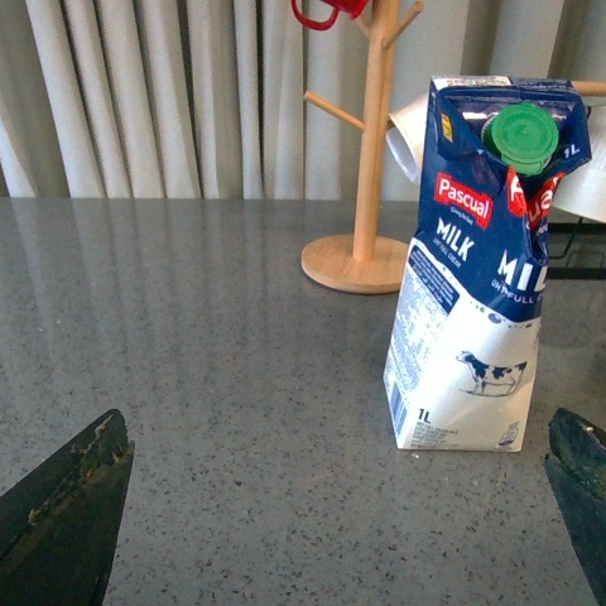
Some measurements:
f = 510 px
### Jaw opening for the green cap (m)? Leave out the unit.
0.030

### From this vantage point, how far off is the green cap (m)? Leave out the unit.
0.223

